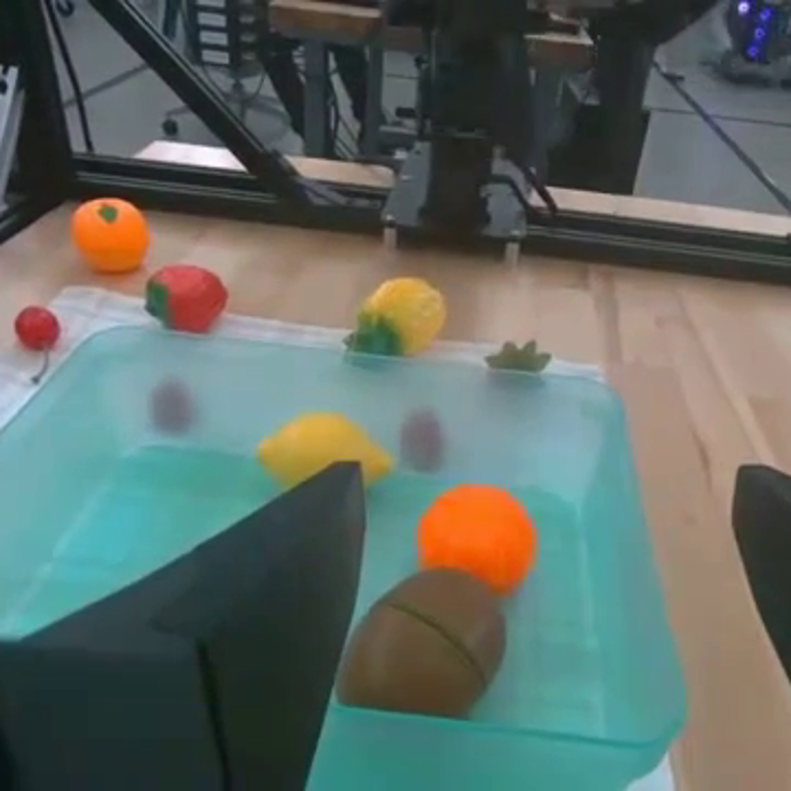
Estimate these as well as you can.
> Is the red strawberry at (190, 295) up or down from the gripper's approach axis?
down
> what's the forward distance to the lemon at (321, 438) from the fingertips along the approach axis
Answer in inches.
8.3
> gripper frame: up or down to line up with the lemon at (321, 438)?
down
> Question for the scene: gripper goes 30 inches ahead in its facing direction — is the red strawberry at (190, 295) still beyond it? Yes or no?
No.
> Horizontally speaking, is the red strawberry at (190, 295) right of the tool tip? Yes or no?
No.
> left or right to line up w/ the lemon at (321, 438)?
left
